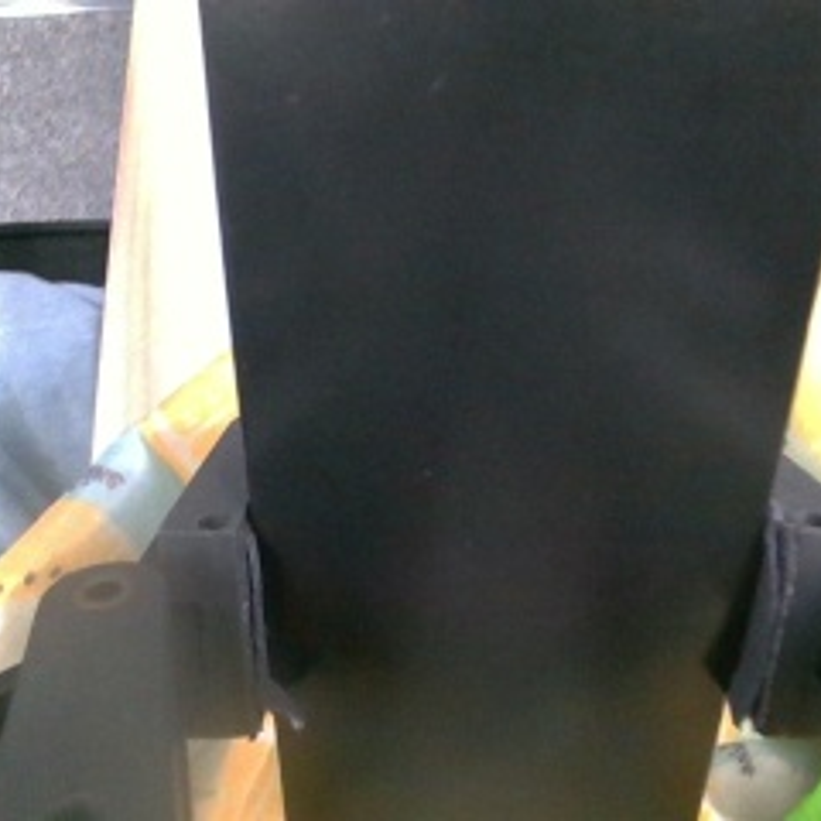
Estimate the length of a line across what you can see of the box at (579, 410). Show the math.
Real size ≈ 5.2 cm
Edge pixels: (244, 410), (788, 410)
Size in pixels = 788 − 244 = 544 px
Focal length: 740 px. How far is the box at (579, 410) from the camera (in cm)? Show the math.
Distance from the camera = focal length × real size / size in pixels = 740 × 5.2 / 544 = 7.1 cm
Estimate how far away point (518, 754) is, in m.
0.087
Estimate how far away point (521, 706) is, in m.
0.084
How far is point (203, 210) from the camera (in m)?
0.245
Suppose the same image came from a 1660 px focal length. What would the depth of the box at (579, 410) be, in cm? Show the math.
Distance from the camera = focal length × real size / size in pixels = 1660 × 5.2 / 544 = 15.9 cm
